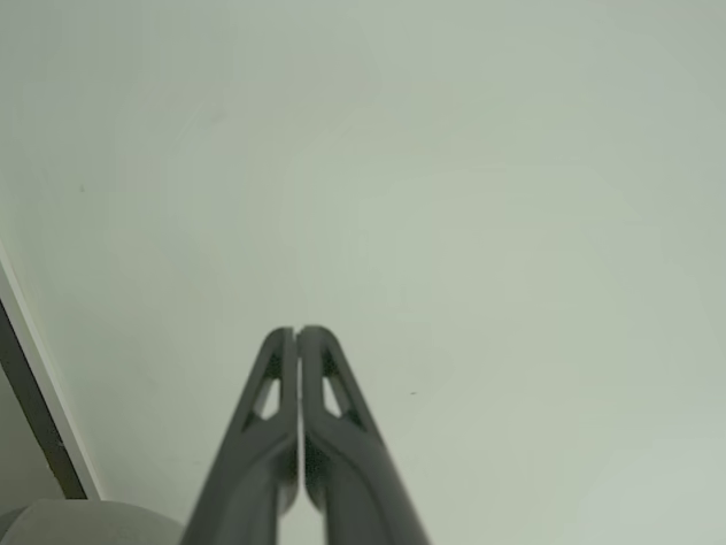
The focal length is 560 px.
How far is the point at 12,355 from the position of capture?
75.0 cm

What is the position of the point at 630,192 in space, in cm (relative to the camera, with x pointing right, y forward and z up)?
(30.1, 68.6, 9.0)

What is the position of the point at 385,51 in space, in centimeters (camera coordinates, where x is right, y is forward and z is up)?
(2.1, 58.8, 22.4)

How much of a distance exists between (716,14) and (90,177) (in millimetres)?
676

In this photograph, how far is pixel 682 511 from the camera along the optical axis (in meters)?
0.990

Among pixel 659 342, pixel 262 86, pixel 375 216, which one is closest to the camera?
pixel 262 86

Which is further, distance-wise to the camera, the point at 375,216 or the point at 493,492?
the point at 493,492

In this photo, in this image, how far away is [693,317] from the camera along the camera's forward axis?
0.782 m

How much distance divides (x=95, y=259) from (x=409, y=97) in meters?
0.430

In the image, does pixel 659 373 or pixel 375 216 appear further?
pixel 659 373

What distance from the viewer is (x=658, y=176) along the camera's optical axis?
0.678 m

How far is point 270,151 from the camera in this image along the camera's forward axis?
632 millimetres

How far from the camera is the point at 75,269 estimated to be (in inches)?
27.25

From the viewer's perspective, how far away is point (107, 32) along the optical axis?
555mm

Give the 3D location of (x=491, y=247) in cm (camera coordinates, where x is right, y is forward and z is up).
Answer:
(15.3, 71.3, 2.9)

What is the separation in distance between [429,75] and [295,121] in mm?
146

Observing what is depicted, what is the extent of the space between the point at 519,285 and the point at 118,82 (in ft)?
1.749

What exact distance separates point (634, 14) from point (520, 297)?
0.333m

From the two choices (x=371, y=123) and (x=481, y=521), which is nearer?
(x=371, y=123)

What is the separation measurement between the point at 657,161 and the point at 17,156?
72.6cm

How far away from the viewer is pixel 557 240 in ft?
2.342

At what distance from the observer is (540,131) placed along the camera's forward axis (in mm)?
643

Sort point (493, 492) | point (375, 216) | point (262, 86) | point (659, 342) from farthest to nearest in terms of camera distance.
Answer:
point (493, 492) → point (659, 342) → point (375, 216) → point (262, 86)
